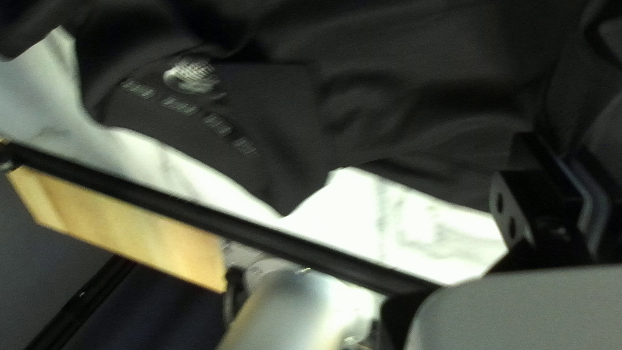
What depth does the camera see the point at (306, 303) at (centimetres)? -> Around 42 cm
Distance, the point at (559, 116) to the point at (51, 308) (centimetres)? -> Around 79 cm
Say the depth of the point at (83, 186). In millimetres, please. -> Around 471 mm
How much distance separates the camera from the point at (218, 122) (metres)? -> Around 0.34 m
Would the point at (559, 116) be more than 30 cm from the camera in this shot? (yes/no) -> No
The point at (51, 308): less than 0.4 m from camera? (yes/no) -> No
